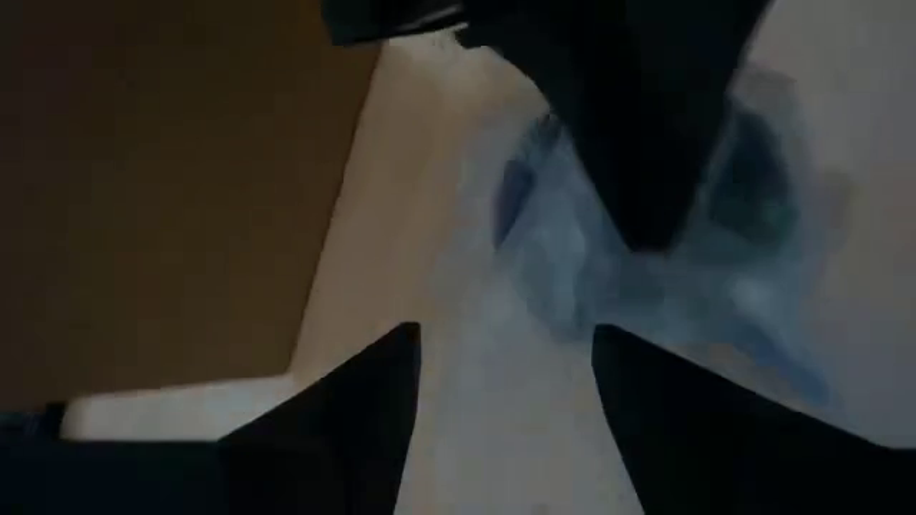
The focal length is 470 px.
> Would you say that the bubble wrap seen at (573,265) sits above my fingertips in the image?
yes
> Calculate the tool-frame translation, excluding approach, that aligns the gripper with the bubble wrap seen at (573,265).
right by 4.9 cm / down by 3.1 cm
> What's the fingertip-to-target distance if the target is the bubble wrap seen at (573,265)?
roughly 14.8 cm
